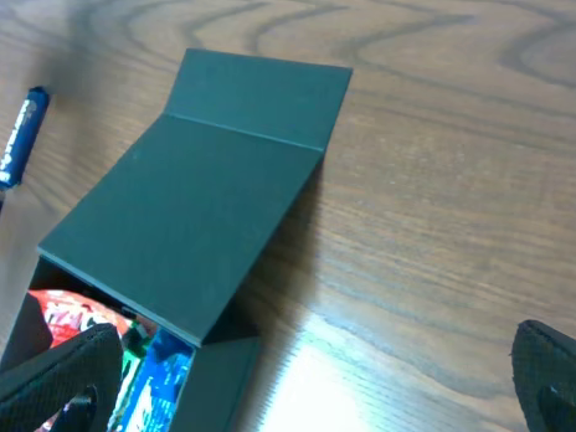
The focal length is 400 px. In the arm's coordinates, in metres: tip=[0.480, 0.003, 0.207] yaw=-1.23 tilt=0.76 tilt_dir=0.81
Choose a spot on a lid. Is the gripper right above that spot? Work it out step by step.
Lid: at (162, 237)
Spot straight below the gripper: (432, 318)
Offset right in the picture ≈ -0.205 m
Offset up in the picture ≈ 0.062 m
Picture right, in the arm's axes = (cos(yaw), sin(yaw)) = (cos(-1.23), sin(-1.23)) = (0.334, -0.942)
Picture up, in the arm's axes = (-sin(yaw), cos(yaw)) = (0.942, 0.334)
Move = offset right × picture right + offset up × picture up = -0.205 × (0.334, -0.942) + 0.062 × (0.942, 0.334) = (-0.010, 0.214) m
New position = tip + move = (0.480, 0.003) + (-0.010, 0.214) = (0.470, 0.217) m
Length of the move = √((-0.010)² + 0.214²) = 0.214 m
Lined up (within 0.02 m)? 0.214 ≥ 0.02, so no
